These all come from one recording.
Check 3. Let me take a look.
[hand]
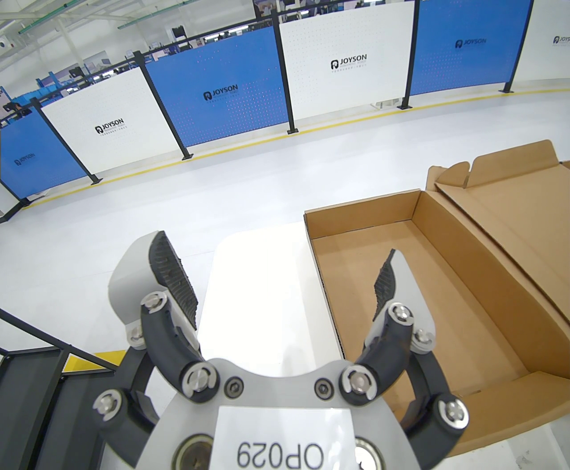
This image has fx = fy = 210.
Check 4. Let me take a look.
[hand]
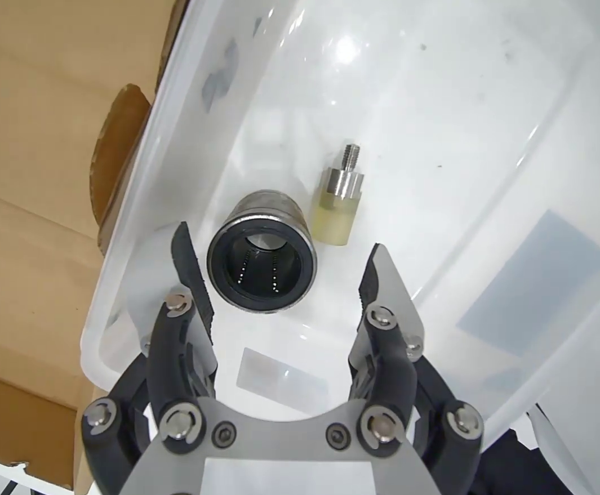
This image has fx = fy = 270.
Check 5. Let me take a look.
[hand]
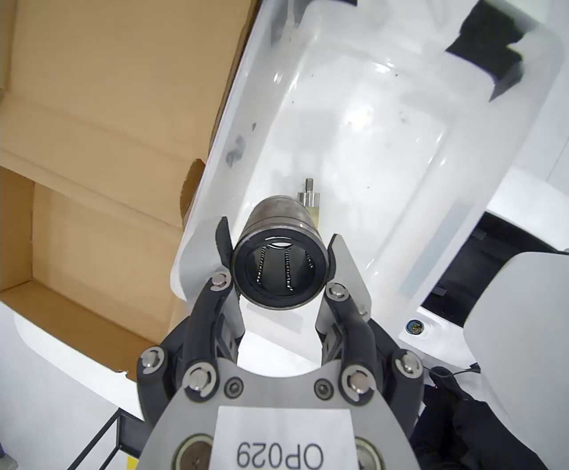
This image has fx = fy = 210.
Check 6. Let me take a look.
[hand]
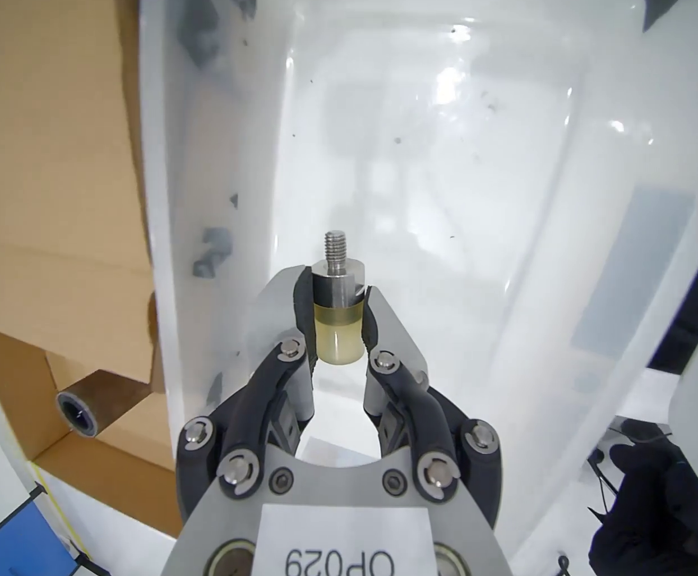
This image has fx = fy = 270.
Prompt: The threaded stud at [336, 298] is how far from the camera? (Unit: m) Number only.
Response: 0.12

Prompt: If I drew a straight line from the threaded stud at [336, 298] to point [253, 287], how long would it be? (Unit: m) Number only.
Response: 0.09

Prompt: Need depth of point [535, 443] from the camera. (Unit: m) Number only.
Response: 0.22

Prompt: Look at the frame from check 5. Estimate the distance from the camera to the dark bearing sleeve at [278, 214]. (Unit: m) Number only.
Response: 0.11

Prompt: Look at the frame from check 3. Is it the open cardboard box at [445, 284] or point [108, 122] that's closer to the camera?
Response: open cardboard box at [445, 284]

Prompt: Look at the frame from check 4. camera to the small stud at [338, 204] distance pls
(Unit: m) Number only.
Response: 0.17

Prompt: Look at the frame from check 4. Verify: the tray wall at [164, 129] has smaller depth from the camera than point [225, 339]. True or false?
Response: true

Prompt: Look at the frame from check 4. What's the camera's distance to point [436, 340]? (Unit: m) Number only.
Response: 0.24

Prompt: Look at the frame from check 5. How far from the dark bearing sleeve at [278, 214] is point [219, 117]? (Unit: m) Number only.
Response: 0.09

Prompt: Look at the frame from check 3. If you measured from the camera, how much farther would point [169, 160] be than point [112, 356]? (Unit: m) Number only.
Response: 1.66

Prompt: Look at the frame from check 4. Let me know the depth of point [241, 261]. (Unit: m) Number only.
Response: 0.13

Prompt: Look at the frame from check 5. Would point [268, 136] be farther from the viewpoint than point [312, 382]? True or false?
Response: true

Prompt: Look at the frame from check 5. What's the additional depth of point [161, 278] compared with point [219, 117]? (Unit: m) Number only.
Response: 0.16

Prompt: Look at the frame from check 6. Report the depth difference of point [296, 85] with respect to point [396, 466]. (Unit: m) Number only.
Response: 0.10

